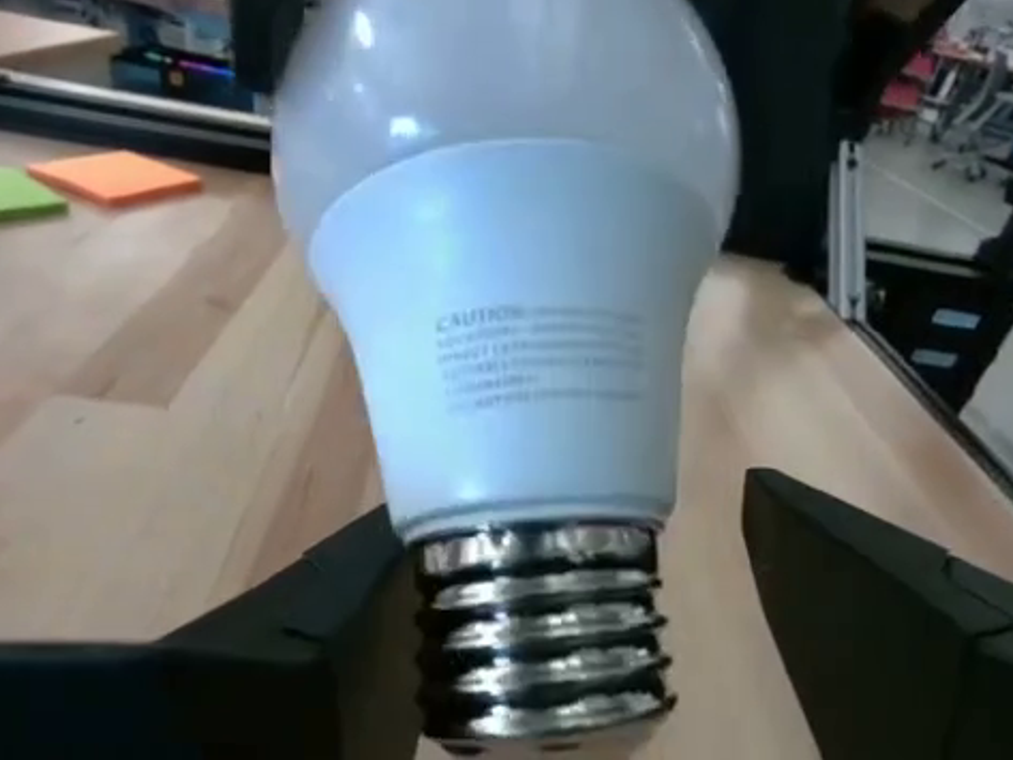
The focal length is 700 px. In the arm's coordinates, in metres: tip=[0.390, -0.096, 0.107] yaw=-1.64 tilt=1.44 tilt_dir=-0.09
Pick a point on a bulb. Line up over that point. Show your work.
Bulb: at (508, 168)
Going straight down, the gripper lands at: (612, 501)
Error right in the image: about -0.024 m
Error up in the image: about -0.011 m, ignoring height (the point only appears above the landing spot because of the viewpoint)
Image right, in the arm's axes = (cos(yaw), sin(yaw)) = (cos(-1.64), sin(-1.64)) = (-0.069, -0.998)
Image up, in the arm's axes = (-sin(yaw), cos(yaw)) = (0.998, -0.069)
Move = error right * image right + error up * image up = -0.024 * (-0.069, -0.998) + (-0.011) * (0.998, -0.069) = (-0.009, 0.025) m
Goal = tip + move = (0.390, -0.096) + (-0.009, 0.025) = (0.381, -0.071) m
Distance to move = sqrt((-0.009)^2 + 0.025^2) = 0.027 m
Lined up before the move (within 0.02 m)? 0.027 >= 0.02, so no
